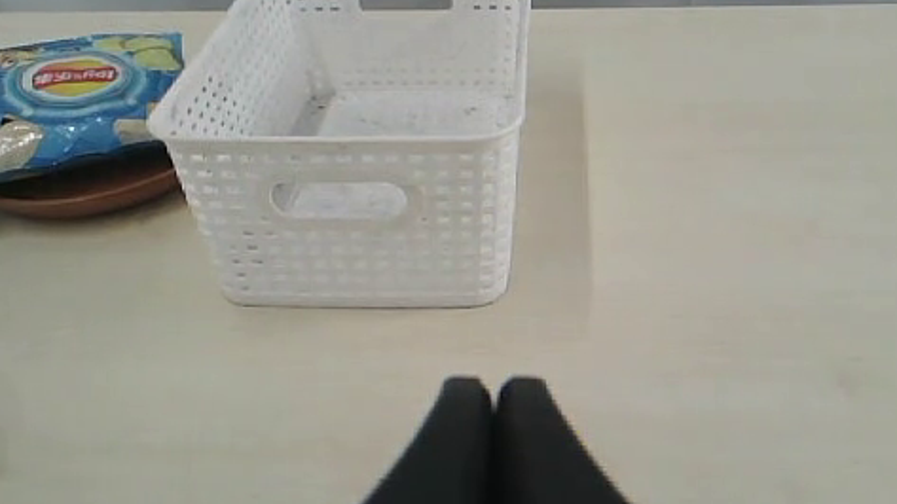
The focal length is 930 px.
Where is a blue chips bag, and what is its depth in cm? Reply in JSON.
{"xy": [63, 101], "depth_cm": 48.4}
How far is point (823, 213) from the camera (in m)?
0.45
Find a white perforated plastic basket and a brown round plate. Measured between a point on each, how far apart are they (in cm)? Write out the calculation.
White perforated plastic basket: at (363, 163), depth: about 34.6 cm
Brown round plate: at (118, 182), depth: about 48.1 cm
Offset across the image: about 14.0 cm
Depth offset = 48.1 - 34.6 = 13.5 cm
Straight-line distance = sqrt(offset across the image^2 + depth offset^2) = sqrt(14.0^2 + 13.5^2) = 19.4 cm
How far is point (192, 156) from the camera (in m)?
0.35
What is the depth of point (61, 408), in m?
0.36
